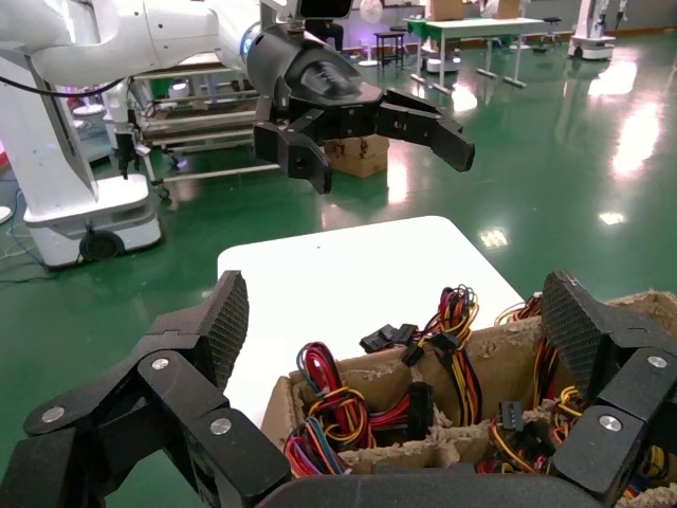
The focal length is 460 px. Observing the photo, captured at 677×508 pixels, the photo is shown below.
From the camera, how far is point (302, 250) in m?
1.072

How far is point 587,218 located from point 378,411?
84.78 inches

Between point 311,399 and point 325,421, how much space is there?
0.069 feet

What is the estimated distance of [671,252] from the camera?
1902 millimetres

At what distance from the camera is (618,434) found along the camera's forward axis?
0.241ft

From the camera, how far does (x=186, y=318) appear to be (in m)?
0.121

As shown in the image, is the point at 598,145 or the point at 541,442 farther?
the point at 598,145

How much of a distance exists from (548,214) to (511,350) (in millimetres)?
2029

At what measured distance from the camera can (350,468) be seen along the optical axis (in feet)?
1.076

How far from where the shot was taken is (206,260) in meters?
1.963

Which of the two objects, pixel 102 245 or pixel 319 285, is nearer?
pixel 319 285

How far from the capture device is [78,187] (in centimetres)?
164.0

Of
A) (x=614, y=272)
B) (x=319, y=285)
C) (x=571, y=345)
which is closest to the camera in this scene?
(x=571, y=345)

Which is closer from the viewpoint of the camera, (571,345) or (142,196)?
(571,345)

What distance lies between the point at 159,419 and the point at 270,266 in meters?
0.929

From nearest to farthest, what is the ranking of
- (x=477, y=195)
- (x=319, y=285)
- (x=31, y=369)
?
(x=319, y=285), (x=31, y=369), (x=477, y=195)

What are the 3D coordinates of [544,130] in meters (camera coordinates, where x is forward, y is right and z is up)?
(3.252, 1.486, 0.889)

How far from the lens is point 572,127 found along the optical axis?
3.271m

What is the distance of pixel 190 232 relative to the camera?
2.181 metres

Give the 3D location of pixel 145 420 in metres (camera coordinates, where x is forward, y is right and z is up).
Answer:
(0.097, -0.040, -0.035)

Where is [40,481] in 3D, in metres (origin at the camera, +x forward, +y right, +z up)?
(0.073, -0.046, -0.035)

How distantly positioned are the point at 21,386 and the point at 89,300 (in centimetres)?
41.3

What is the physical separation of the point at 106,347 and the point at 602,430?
5.529 ft
